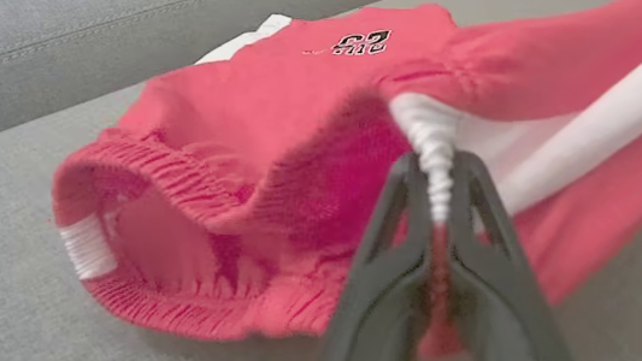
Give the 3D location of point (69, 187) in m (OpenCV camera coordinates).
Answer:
(-0.076, 0.001, 0.199)

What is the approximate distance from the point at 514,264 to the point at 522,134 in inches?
1.88

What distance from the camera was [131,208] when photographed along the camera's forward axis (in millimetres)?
209

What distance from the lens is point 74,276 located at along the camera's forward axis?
0.247m

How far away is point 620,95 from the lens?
128 millimetres

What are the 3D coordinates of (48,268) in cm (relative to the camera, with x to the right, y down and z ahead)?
(-10.2, 3.3, 25.1)

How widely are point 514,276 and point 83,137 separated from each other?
294 millimetres

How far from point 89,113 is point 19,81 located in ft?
0.619

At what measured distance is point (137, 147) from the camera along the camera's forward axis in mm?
194

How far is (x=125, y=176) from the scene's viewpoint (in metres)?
0.202

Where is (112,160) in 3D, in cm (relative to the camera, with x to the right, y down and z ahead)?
(-6.0, -0.7, 18.9)

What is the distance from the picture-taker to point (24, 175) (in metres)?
0.308

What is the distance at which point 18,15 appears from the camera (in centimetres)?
51.6

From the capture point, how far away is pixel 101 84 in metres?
0.534

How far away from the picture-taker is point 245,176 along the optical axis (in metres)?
0.191
